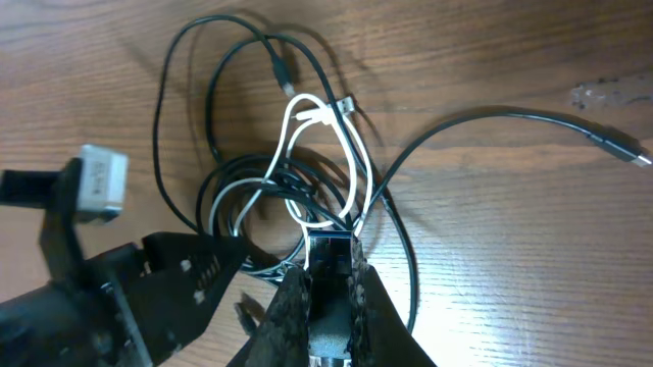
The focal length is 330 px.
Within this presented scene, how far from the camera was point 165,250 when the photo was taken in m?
0.193

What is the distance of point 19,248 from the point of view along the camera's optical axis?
435 millimetres

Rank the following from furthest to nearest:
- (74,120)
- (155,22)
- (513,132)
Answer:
(74,120) > (155,22) > (513,132)

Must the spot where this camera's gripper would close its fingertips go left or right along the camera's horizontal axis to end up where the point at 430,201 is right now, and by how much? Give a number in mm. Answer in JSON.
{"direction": "right", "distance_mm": 75}

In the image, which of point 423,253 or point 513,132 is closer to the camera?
point 513,132

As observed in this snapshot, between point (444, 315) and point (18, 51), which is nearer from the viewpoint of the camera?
point (444, 315)

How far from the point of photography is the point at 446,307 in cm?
23.3

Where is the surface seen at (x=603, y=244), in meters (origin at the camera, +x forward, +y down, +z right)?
(0.197, 0.037, 0.168)

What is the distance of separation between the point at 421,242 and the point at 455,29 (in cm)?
14.8

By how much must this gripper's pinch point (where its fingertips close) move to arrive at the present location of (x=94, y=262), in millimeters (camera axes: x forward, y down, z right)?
(83, 9, -124)

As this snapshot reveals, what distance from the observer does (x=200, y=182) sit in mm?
312

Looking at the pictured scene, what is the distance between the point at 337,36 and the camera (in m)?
0.253

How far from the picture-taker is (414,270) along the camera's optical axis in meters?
0.240

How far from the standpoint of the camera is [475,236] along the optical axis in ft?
0.733

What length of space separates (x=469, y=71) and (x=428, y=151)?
0.059 meters

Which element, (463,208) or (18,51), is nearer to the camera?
(463,208)

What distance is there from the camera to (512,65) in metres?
0.210

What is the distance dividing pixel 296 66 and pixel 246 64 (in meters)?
0.049

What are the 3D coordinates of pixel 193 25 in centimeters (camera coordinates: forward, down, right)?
(30.5, -14.5, -12.1)

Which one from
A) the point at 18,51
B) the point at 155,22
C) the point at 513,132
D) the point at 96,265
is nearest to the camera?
the point at 96,265

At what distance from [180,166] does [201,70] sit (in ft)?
0.305

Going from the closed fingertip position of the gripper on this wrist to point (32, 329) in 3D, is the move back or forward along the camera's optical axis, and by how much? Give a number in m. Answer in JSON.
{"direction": "forward", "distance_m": 0.058}

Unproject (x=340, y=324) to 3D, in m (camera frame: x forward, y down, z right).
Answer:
(0.067, 0.029, 0.003)

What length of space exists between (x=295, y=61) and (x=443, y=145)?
13.4cm

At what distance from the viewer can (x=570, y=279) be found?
20.4cm

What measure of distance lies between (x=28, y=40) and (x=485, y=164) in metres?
0.529

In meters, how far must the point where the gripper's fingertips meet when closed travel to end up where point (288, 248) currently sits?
0.189
